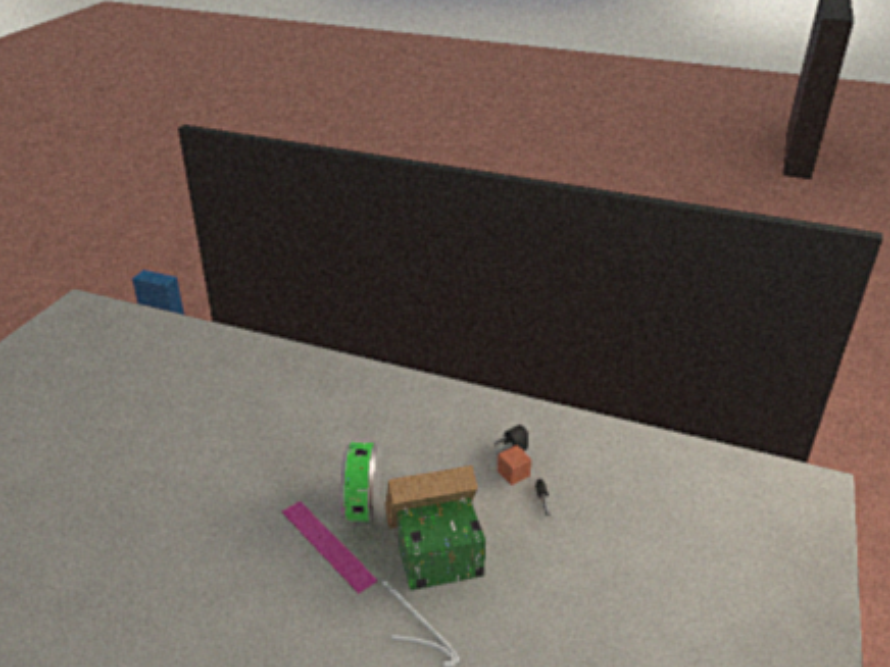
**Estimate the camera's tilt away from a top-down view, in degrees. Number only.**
55

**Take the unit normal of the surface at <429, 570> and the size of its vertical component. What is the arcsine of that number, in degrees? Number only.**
0

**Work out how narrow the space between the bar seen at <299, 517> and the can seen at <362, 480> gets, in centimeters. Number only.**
2.0

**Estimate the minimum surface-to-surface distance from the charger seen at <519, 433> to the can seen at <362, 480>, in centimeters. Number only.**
14.0

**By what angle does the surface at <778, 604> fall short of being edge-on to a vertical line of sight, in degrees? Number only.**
90

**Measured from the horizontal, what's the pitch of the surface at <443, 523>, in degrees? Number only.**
0

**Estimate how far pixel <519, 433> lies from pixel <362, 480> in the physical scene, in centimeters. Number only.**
21.6

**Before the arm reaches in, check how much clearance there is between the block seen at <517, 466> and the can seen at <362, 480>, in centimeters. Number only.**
13.7

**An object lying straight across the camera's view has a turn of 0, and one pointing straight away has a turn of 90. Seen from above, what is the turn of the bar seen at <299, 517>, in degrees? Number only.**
48

